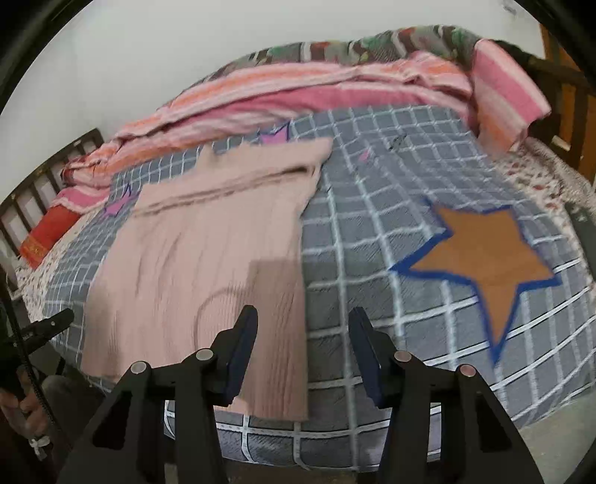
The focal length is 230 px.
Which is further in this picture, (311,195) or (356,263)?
(311,195)

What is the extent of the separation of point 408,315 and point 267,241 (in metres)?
0.138

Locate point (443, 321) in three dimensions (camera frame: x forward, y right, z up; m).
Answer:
(0.141, 0.103, -0.050)

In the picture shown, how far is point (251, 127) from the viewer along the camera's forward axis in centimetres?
48.6

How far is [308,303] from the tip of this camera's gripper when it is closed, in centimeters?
4.3

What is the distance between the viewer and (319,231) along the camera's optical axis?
217mm

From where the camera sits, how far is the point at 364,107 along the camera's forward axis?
1.304 ft

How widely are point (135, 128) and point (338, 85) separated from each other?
0.634m

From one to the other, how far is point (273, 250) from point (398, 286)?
0.366 ft

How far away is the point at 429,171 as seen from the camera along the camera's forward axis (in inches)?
11.65

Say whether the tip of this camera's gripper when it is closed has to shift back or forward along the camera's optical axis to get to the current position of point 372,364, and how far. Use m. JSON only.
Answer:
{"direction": "back", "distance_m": 0.056}

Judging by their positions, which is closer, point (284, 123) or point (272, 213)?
point (272, 213)

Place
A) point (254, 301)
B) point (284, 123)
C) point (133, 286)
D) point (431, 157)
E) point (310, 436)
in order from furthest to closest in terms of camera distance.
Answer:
point (284, 123)
point (431, 157)
point (133, 286)
point (254, 301)
point (310, 436)

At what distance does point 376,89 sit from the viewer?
0.392 metres

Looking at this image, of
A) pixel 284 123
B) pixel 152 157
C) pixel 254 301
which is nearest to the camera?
pixel 254 301

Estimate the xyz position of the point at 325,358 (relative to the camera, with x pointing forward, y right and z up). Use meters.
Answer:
(0.150, 0.016, -0.074)

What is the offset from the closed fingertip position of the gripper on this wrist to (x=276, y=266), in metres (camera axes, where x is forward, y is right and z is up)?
(0.064, -0.023, 0.026)

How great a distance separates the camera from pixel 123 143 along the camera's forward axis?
1.841 feet

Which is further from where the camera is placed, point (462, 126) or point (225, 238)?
point (462, 126)

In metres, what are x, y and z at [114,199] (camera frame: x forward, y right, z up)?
(0.529, -0.591, 0.171)

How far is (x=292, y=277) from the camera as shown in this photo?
0.185m

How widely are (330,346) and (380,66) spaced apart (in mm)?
627

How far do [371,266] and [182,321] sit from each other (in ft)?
0.548

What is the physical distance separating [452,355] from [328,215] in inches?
6.84

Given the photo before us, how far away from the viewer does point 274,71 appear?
0.437m

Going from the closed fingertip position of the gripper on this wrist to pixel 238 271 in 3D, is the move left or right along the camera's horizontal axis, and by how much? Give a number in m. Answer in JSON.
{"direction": "left", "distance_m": 0.056}

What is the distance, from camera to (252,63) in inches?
18.74
